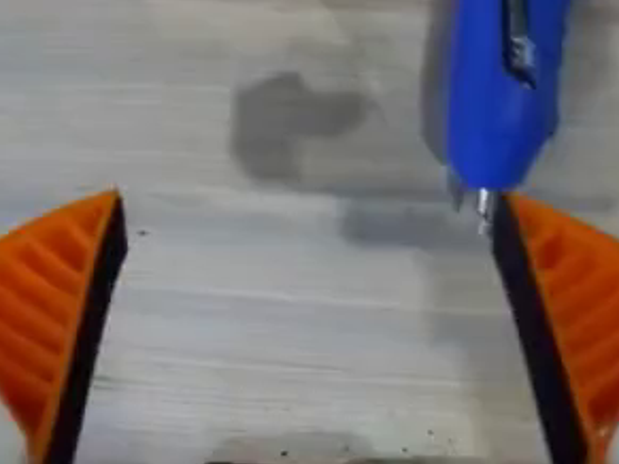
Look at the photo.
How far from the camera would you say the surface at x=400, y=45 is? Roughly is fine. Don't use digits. fourteen inches
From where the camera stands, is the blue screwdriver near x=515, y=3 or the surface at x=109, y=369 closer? the blue screwdriver near x=515, y=3
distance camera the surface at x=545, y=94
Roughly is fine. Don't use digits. twelve inches
